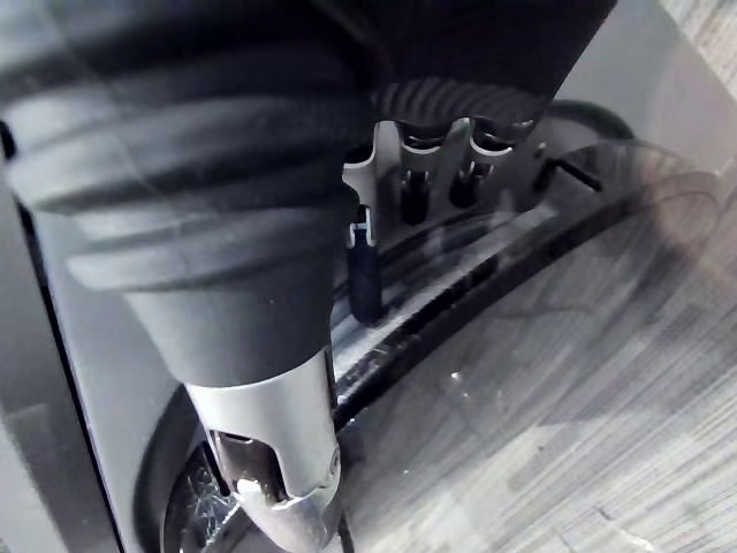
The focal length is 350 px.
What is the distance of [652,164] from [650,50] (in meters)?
0.063

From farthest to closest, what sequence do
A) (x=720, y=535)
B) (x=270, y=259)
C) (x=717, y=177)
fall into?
(x=720, y=535)
(x=717, y=177)
(x=270, y=259)

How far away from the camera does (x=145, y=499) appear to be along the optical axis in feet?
0.630

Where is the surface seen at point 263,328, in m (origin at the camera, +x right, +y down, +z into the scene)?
(-0.018, 0.007, 0.064)

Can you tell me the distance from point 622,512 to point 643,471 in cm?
9.3

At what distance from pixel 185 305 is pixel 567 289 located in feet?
0.866

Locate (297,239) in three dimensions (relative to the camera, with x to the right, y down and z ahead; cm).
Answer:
(-1.1, -0.9, 6.1)

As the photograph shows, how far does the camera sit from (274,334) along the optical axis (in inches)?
2.56

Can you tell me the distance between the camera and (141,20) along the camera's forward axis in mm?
39

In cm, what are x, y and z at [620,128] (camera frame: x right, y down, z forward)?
(14.1, -8.8, 18.9)

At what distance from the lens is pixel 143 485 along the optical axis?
7.38 inches

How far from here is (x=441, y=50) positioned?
6.7 cm

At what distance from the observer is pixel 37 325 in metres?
0.144

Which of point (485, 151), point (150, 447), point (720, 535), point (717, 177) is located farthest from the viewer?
point (720, 535)

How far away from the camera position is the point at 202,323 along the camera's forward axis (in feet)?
0.207

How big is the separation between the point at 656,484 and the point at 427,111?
28.91 inches

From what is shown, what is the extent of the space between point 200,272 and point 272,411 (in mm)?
34

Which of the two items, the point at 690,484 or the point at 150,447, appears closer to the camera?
the point at 150,447

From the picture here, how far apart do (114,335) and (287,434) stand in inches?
4.12

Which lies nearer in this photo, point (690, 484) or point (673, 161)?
point (673, 161)

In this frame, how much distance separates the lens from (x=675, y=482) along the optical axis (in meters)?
0.526

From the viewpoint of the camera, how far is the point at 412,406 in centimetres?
24.7
